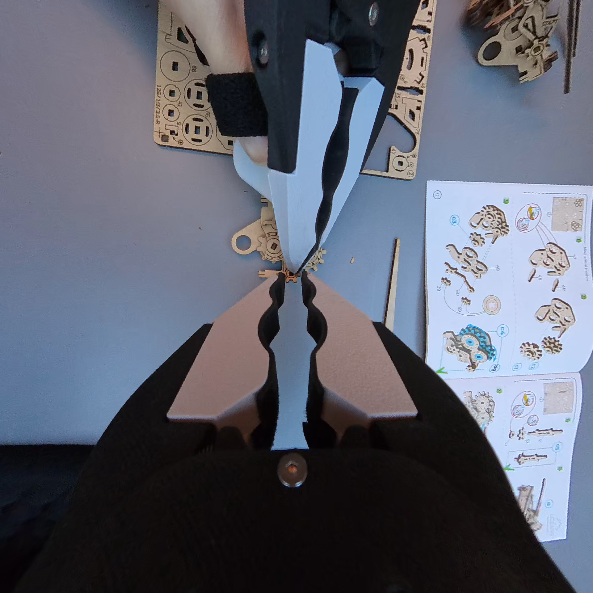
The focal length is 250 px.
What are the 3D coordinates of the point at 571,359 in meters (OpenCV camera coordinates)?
(0.225, 0.052, 0.204)

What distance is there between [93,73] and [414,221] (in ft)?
0.768

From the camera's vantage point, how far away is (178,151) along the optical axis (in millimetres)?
166

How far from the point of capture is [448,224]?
18.8cm

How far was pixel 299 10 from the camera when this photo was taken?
7.4cm

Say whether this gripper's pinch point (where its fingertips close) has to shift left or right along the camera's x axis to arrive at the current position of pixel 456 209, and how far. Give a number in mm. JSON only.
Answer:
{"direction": "right", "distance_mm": 123}

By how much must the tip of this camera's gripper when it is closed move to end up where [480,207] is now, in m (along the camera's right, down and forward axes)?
(0.142, -0.055, 0.037)

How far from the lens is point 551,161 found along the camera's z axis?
7.61 inches

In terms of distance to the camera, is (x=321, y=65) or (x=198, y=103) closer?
(x=321, y=65)

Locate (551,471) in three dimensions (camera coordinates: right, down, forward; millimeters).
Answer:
(221, 151, 216)

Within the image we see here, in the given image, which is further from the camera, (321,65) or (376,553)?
(321,65)

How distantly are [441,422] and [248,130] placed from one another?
0.415 ft

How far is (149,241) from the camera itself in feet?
0.552

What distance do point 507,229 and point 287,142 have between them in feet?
0.638

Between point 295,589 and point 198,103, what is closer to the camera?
point 295,589

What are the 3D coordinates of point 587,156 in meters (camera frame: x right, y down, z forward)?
(0.229, -0.110, 0.196)

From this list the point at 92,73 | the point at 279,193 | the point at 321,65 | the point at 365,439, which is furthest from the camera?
the point at 92,73

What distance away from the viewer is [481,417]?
0.201 metres

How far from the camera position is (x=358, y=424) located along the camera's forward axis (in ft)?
0.210

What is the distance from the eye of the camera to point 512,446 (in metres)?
0.209

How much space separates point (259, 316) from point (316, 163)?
0.072 meters

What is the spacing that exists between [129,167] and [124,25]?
86 mm

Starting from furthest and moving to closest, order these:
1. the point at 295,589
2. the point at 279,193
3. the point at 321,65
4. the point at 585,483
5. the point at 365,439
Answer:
the point at 585,483
the point at 279,193
the point at 321,65
the point at 365,439
the point at 295,589

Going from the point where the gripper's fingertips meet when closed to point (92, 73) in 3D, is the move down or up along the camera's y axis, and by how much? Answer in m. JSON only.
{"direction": "up", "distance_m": 0.127}

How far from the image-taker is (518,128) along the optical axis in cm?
18.8

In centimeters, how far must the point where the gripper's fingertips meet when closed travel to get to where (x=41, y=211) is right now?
16.8

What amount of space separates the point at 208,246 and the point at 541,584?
0.185m
